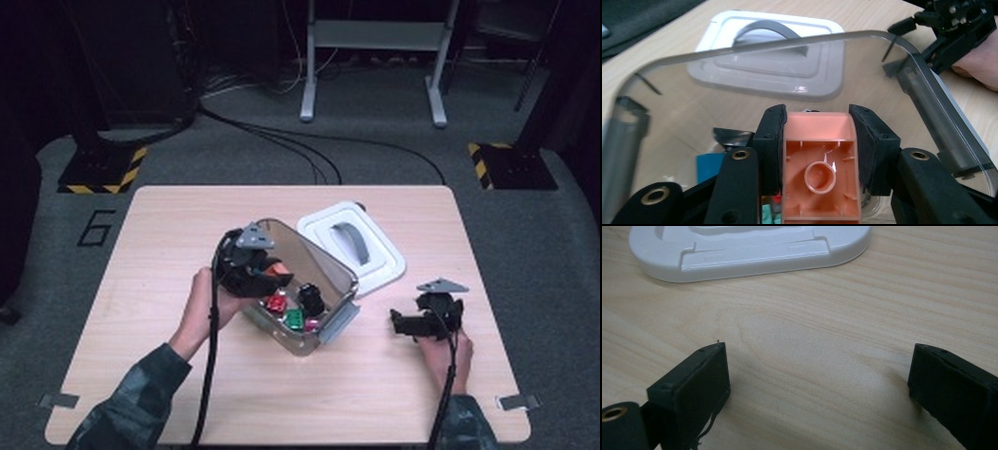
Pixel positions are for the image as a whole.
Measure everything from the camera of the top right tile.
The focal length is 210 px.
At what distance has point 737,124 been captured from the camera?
0.922 ft

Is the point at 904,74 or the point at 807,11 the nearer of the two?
the point at 904,74

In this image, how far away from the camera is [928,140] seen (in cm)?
16.7

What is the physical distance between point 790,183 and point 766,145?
0.024 meters

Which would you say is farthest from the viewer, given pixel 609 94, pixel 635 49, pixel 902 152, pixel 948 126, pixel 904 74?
pixel 635 49

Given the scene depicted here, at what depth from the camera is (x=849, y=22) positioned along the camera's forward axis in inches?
15.15

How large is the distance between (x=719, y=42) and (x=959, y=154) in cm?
35.6

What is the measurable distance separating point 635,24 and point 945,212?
179.7cm

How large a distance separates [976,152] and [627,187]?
225mm

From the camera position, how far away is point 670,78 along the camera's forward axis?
0.561 feet

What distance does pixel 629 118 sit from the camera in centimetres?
14.6

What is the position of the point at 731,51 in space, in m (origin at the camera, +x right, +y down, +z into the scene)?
(-0.056, -0.049, 0.168)

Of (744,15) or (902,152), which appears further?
(744,15)

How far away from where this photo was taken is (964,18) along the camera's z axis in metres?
0.242

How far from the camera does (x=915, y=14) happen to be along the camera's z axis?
323 millimetres

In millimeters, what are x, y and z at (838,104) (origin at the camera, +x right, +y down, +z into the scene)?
(55, -10, 298)

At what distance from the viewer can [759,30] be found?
35.1 cm
